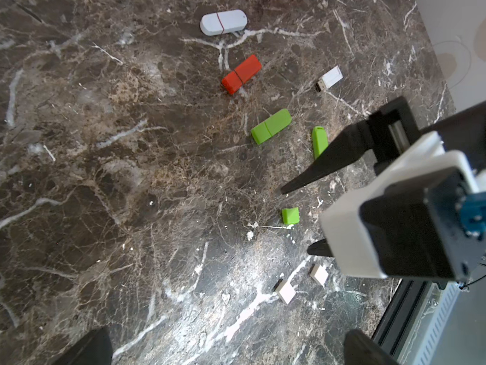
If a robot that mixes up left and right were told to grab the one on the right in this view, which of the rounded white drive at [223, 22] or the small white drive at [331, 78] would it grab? The rounded white drive.
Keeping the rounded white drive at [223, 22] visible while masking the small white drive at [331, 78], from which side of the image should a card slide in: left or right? Right.
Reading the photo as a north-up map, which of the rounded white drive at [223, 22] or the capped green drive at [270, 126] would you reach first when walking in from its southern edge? The capped green drive.
